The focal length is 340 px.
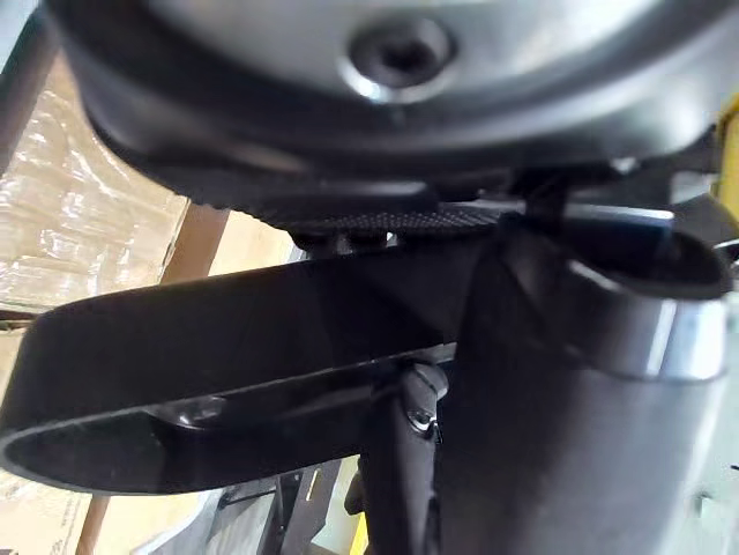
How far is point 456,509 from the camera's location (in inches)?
2.81

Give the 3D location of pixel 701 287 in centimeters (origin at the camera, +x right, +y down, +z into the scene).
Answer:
(4.1, -0.1, 4.5)

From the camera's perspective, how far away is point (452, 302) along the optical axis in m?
0.093

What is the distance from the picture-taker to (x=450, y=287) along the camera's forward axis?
94 mm

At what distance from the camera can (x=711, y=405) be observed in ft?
0.155

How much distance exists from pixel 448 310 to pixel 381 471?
2.18 inches

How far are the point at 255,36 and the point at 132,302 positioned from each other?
78mm

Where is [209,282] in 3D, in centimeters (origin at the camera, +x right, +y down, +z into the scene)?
(-4.8, -0.3, 9.5)

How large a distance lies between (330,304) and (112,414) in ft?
0.188

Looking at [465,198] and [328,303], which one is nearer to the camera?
[465,198]

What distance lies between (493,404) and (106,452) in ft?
0.518

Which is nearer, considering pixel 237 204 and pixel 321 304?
pixel 237 204

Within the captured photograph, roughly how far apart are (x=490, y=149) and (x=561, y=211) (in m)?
0.015

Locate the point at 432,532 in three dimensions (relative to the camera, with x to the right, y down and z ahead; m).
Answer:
(0.014, 0.071, 0.103)

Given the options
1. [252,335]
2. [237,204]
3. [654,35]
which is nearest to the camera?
[654,35]

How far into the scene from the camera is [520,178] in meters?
0.055

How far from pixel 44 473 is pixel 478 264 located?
5.76 inches

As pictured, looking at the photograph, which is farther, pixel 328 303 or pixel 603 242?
pixel 328 303

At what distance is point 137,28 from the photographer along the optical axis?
0.039 meters

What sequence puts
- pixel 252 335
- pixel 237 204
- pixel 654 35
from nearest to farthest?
1. pixel 654 35
2. pixel 237 204
3. pixel 252 335

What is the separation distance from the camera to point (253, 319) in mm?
90

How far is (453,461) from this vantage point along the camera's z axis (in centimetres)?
7.4

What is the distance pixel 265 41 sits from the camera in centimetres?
4.2
